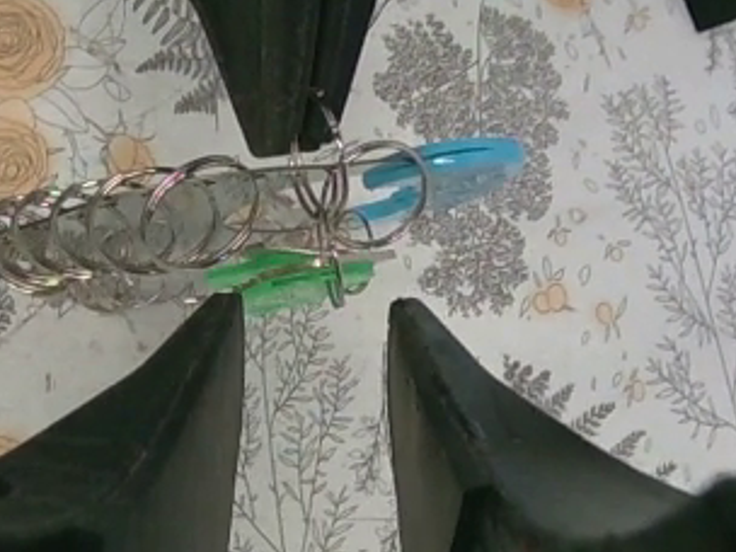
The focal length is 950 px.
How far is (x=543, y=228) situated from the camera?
0.383 meters

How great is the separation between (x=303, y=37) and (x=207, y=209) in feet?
0.113

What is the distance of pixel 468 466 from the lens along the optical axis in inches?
3.33

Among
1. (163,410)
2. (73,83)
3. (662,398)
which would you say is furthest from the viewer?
(662,398)

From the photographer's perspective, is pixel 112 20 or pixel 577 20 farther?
pixel 577 20

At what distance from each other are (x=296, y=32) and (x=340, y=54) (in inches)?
0.41

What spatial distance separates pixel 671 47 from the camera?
1.411 ft

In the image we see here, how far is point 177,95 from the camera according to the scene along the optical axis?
324 mm

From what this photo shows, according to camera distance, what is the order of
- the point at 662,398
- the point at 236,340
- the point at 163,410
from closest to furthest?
the point at 163,410 → the point at 236,340 → the point at 662,398

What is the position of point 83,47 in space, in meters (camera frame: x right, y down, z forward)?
(-0.096, -0.077, 0.311)

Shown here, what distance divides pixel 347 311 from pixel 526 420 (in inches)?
9.60

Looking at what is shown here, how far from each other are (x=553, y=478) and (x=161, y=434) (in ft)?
0.118

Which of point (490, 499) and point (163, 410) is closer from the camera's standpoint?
point (490, 499)

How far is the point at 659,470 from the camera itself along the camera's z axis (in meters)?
0.390

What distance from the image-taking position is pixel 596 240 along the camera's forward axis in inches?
15.53

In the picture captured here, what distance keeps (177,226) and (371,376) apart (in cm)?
19.0

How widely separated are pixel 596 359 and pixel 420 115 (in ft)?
0.394

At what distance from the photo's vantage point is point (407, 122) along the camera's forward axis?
363 mm

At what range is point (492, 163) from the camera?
0.638 ft

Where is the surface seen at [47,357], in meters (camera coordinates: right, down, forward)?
(-0.100, 0.025, 0.293)

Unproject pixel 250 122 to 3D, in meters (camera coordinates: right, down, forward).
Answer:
(-0.020, -0.027, 0.162)

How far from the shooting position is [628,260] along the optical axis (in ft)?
1.312

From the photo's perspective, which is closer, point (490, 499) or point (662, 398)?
point (490, 499)
